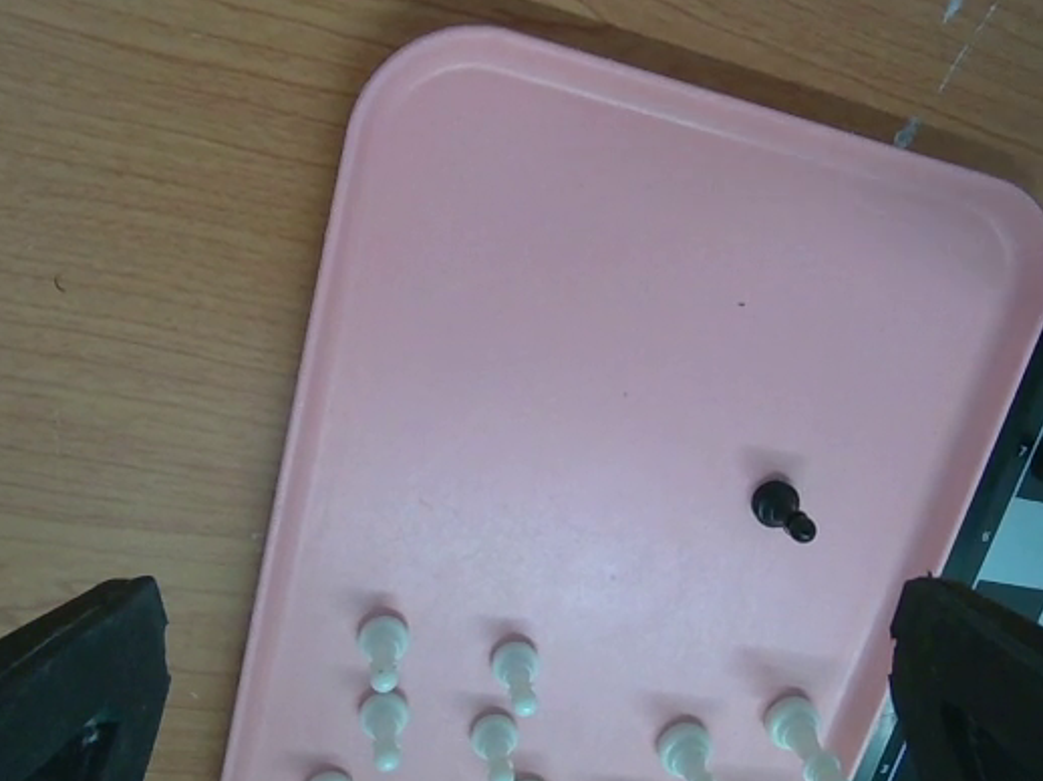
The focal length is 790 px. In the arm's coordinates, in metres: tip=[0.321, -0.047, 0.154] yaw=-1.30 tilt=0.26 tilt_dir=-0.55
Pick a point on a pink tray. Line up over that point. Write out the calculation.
Pink tray: at (623, 294)
Going straight down, the gripper lands at: (439, 341)
Offset right in the image ≈ 0.054 m
Offset up in the image ≈ 0.011 m
Image right, in the arm's axes = (cos(yaw), sin(yaw)) = (cos(-1.30), sin(-1.30)) = (0.267, -0.964)
Image up, in the arm's axes = (-sin(yaw), cos(yaw)) = (0.964, 0.267)
Move = offset right × image right + offset up × image up = 0.054 × (0.267, -0.964) + 0.011 × (0.964, 0.267) = (0.025, -0.049) m
Goal = tip + move = (0.321, -0.047) + (0.025, -0.049) = (0.346, -0.096) m
Length of the move = √(0.025² + (-0.049)²) = 0.055 m
Lined up before moving (within 0.02 m)? 0.055 ≥ 0.02, so no
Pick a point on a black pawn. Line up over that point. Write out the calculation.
Black pawn: at (776, 502)
Going straight down, the gripper lands at: (439, 341)
Offset right in the image ≈ 0.106 m
Offset up in the image ≈ -0.059 m
Image right, in the arm's axes = (cos(yaw), sin(yaw)) = (cos(-1.30), sin(-1.30)) = (0.267, -0.964)
Image up, in the arm's axes = (-sin(yaw), cos(yaw)) = (0.964, 0.267)
Move = offset right × image right + offset up × image up = 0.106 × (0.267, -0.964) + (-0.059) × (0.964, 0.267) = (-0.029, -0.118) m
Goal = tip + move = (0.321, -0.047) + (-0.029, -0.118) = (0.292, -0.165) m
Length of the move = √((-0.029)² + (-0.118)²) = 0.122 m
Lined up before moving (within 0.02 m)? 0.122 ≥ 0.02, so no
